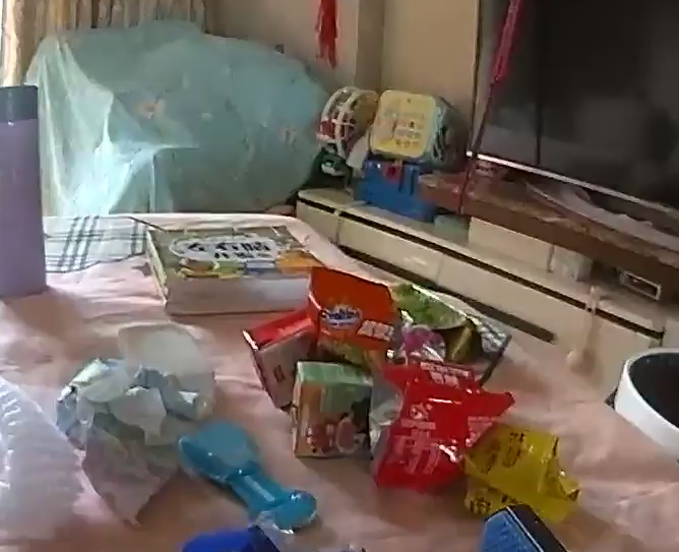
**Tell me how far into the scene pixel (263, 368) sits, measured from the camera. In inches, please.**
Approx. 15.5 inches

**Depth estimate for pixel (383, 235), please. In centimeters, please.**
Approx. 170.0 centimeters

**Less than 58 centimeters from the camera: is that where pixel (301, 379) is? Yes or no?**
Yes

